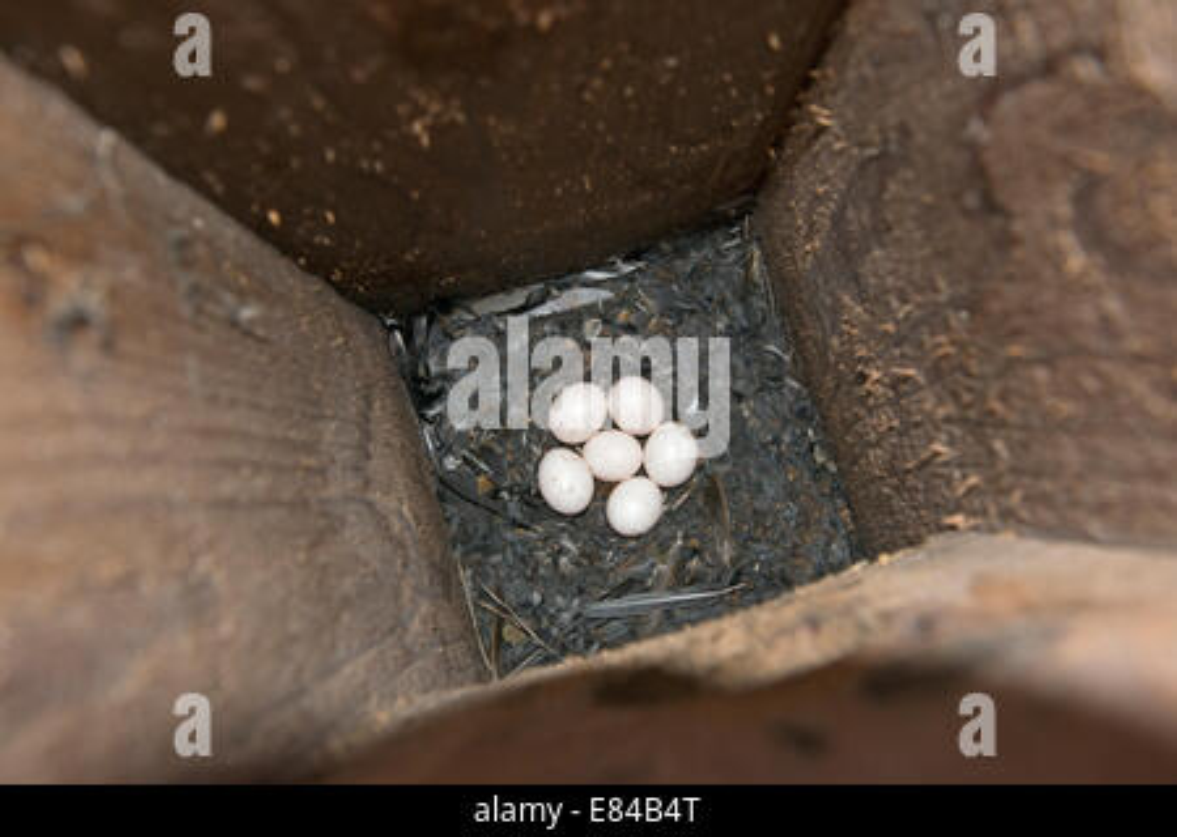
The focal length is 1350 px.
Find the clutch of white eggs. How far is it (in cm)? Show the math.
Location: (615, 453)
Edge pixels: (550, 430), (691, 472)
Size in the image = √((691 − 550)² + (472 − 430)²) = 147 px
Physical size ≈ 7.6 cm
Distance = focal length × physical size / size in the image = 1350 × 7.6 / 147 = 69.8 cm
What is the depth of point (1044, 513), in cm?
52.3
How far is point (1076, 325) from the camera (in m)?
0.50
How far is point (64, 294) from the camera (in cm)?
45.8
